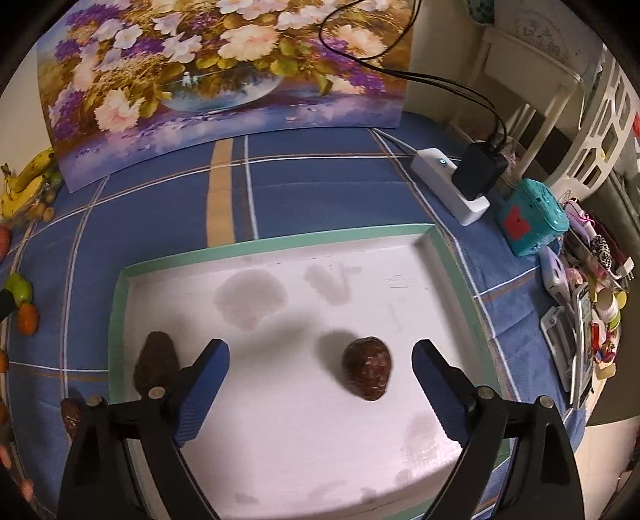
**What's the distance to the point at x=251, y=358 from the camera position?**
Measured from the camera, the point at x=251, y=358 is 17.3 centimeters away.

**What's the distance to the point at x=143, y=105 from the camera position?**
Measured from the camera, the point at x=143, y=105 is 21.2 centimeters away.

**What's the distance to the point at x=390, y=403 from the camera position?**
Measured from the camera, the point at x=390, y=403 is 16.5 centimeters away.

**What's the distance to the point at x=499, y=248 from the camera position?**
Measured from the camera, the point at x=499, y=248 is 25.3 centimeters away.

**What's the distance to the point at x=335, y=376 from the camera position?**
Measured from the camera, the point at x=335, y=376 is 17.3 centimeters away.

